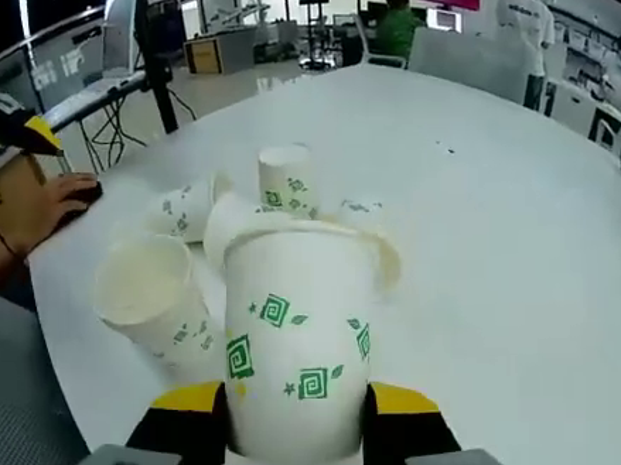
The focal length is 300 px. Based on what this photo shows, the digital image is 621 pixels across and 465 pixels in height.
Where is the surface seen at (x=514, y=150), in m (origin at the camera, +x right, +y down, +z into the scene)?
(0.409, -0.165, 0.475)

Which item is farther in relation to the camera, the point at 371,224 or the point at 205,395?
the point at 371,224

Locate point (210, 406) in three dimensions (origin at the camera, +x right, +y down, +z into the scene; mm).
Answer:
(-32, 57, 81)

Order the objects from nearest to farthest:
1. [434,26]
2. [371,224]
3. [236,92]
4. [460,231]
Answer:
[371,224] → [460,231] → [434,26] → [236,92]

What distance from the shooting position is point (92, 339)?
8.50 inches

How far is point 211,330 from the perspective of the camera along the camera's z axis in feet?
0.69

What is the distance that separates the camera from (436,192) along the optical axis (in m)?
0.37

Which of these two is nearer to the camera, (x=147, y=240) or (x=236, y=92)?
(x=147, y=240)

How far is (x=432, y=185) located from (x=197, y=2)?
6121mm

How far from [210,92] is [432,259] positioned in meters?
3.75

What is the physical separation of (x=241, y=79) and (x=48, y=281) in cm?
406.0

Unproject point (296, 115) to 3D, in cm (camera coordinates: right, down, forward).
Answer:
(-2.7, -24.4, 58.2)

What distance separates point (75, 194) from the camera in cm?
36.1

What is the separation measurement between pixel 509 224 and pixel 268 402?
36.5 cm

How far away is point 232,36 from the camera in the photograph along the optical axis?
3753mm

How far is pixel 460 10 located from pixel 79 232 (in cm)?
290.0

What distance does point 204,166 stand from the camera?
0.44 metres

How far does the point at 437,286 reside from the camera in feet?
0.84

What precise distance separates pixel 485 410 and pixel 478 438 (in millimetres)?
24

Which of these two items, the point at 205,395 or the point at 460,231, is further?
the point at 460,231

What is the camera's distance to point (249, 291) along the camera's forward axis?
97 millimetres

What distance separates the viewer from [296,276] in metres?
0.10

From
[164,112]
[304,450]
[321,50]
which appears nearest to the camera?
[304,450]
